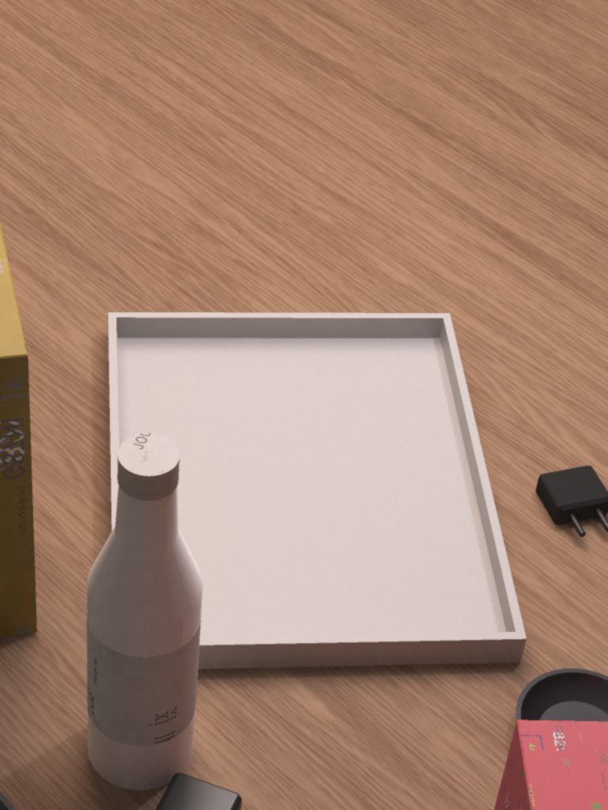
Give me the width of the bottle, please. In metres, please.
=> It's about 0.058 meters across.
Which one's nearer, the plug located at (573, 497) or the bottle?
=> It looks like the bottle is nearer.
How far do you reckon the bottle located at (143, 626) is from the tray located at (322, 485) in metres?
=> approx 0.300 meters
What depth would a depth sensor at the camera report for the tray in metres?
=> 1.189 meters or so.
